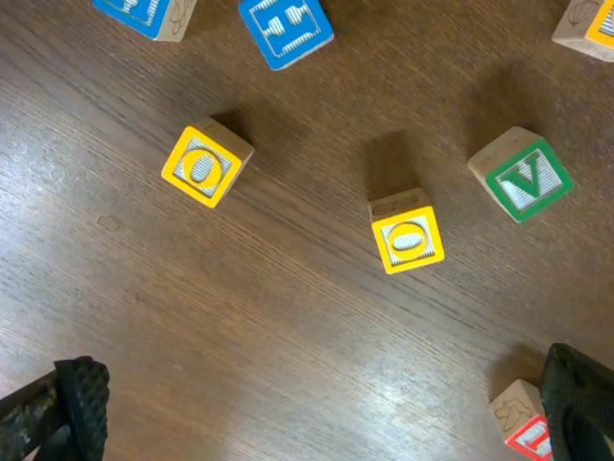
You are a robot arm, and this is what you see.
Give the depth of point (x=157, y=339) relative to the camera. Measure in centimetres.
Its depth is about 28.1 centimetres.
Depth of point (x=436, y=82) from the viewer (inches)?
It's roughly 8.0 inches from the lens.
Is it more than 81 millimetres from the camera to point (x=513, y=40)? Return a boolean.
True
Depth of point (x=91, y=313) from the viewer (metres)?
Close to 0.277 metres.
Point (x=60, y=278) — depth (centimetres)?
It's roughly 26.8 centimetres from the lens.
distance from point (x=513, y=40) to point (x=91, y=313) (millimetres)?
The distance is about 293 millimetres.
